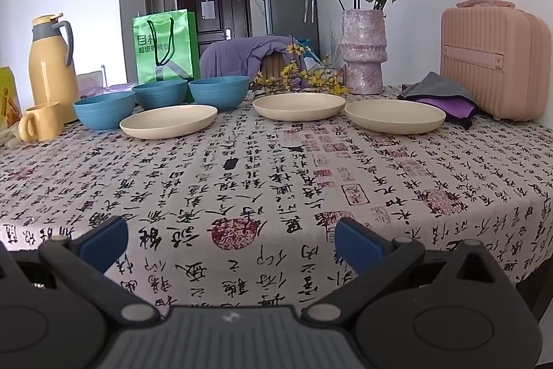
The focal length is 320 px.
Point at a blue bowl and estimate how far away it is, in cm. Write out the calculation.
Position in the image: (223, 93)
Endpoints: (193, 97), (247, 91)
Span in pixels = sqrt((247 - 193)^2 + (97 - 91)^2) = 54 px
Real span ≈ 12.5 cm
Depth = focal length * real span / span in pixels = 320 * 12.5 / 54 = 74.1 cm
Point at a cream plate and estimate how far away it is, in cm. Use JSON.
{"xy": [403, 110], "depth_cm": 57.3}
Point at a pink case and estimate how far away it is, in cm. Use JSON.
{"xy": [496, 48], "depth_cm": 45.1}
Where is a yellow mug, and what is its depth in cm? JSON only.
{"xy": [40, 124], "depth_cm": 64.1}
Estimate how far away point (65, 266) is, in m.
0.070
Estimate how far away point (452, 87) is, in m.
0.539
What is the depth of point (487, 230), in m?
0.240
